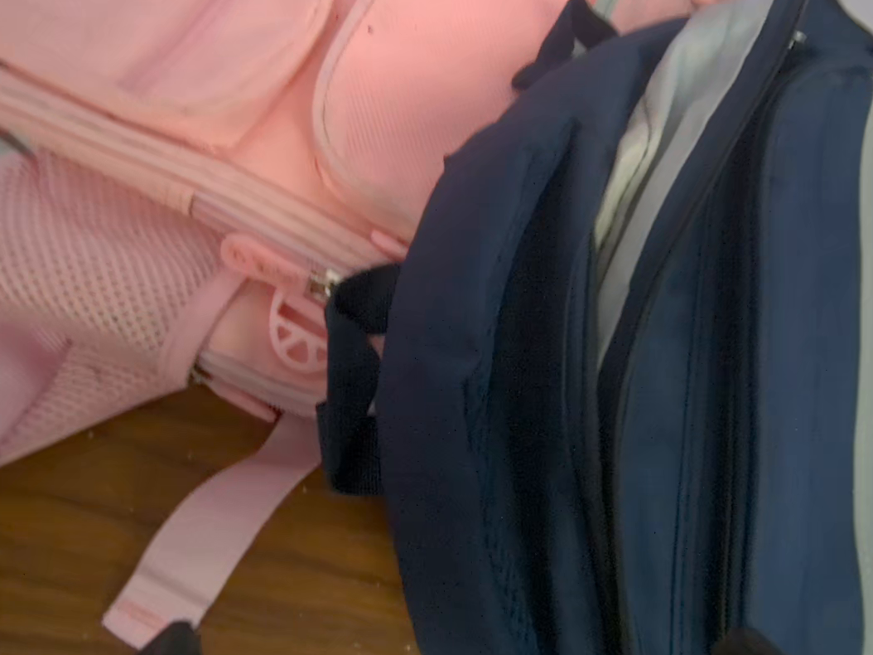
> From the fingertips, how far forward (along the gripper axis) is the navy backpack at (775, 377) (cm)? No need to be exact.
Approx. 7 cm.
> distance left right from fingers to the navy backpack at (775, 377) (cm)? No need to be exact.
9 cm to the right.
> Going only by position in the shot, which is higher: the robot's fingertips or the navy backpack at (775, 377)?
The navy backpack at (775, 377).
